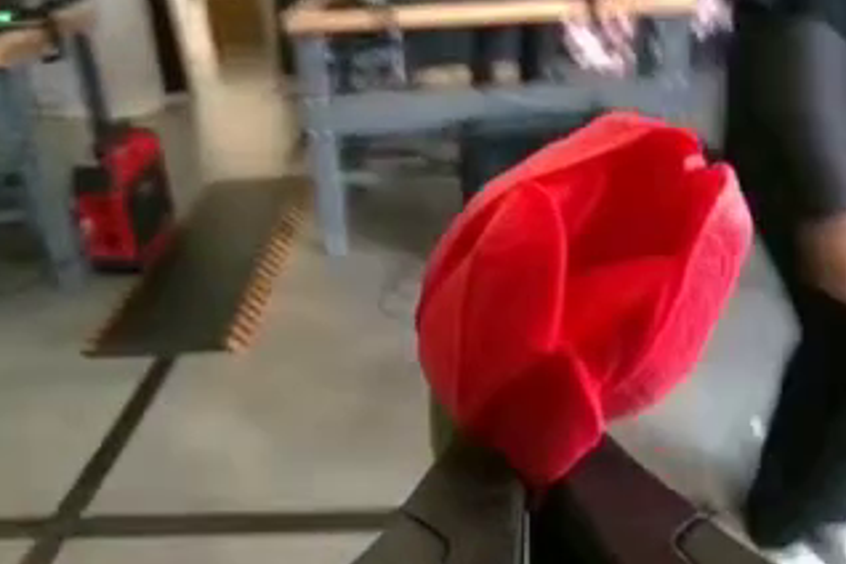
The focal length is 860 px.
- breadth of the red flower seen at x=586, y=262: 4cm.
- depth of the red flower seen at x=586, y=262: 9cm.
